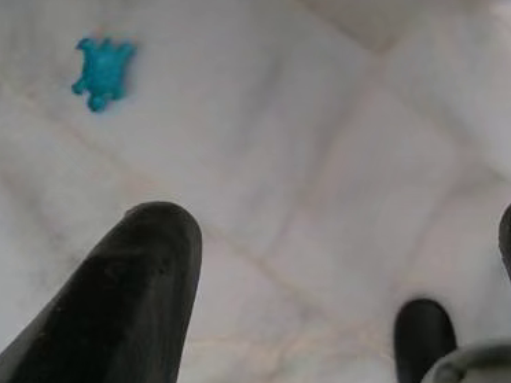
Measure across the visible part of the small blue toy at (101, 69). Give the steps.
Real span ~ 9.0 cm
Opposite edges: (92, 111), (108, 39)
Span in pixels = sqrt((108 - 92)**2 + (111 - 39)**2) = 74 px
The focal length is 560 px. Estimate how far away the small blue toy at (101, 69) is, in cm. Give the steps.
Depth = focal length * real span / span in pixels = 560 * 9.0 / 74 = 68.1 cm
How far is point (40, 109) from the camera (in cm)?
68.9
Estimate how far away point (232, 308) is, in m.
0.646
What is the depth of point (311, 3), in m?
0.671
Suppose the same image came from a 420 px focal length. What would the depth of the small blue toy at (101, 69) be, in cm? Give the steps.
Depth = focal length * real span / span in pixels = 420 * 9.0 / 74 = 51.1 cm
